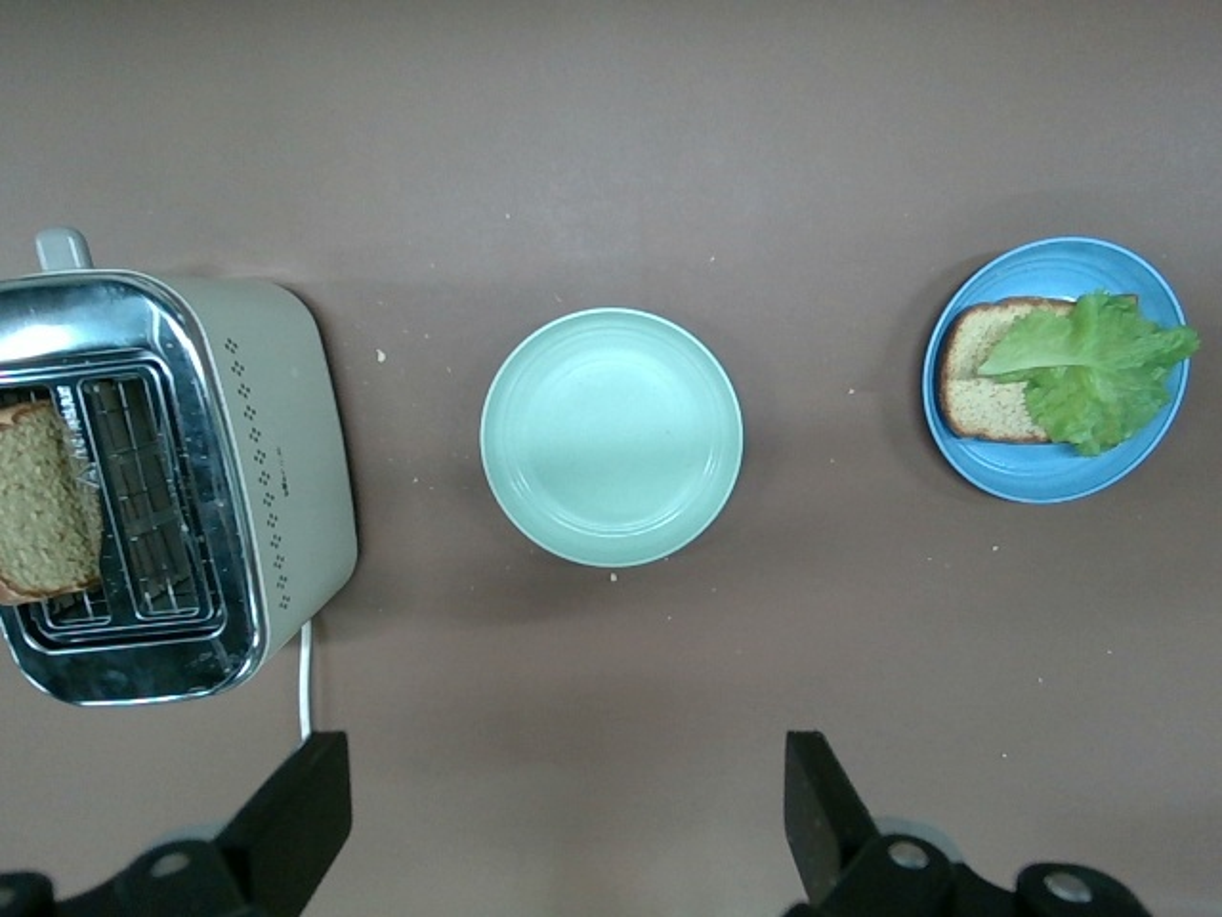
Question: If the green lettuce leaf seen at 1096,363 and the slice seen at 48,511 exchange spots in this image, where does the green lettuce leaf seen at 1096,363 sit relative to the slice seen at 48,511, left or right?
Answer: left

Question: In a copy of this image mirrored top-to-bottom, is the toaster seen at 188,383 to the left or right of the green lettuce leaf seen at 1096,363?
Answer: left

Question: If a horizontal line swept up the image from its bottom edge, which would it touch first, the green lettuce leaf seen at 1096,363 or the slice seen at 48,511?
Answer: the slice

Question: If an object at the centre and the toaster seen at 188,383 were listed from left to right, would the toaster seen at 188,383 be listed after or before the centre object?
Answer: before

